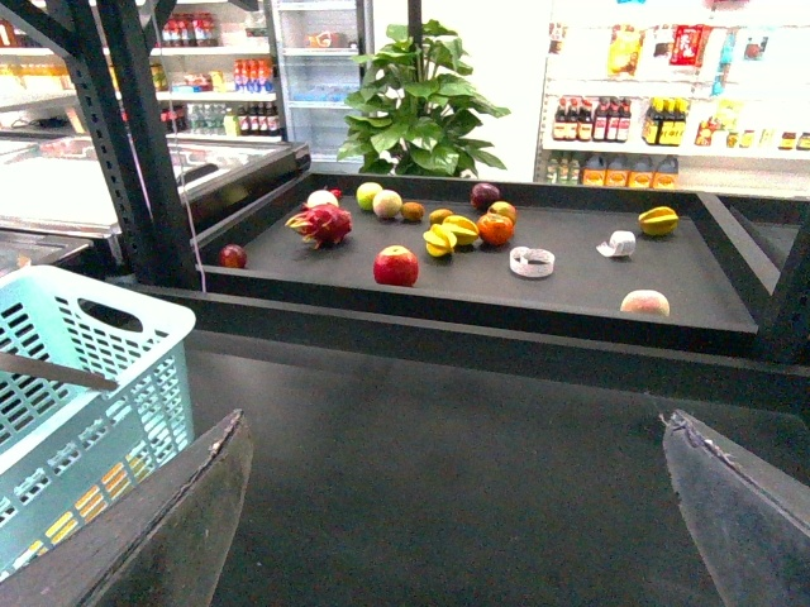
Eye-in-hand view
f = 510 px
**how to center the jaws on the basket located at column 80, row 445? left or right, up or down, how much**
Left by 10.5 in and down by 8.8 in.

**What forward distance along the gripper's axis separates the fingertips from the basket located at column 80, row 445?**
8.4 in.

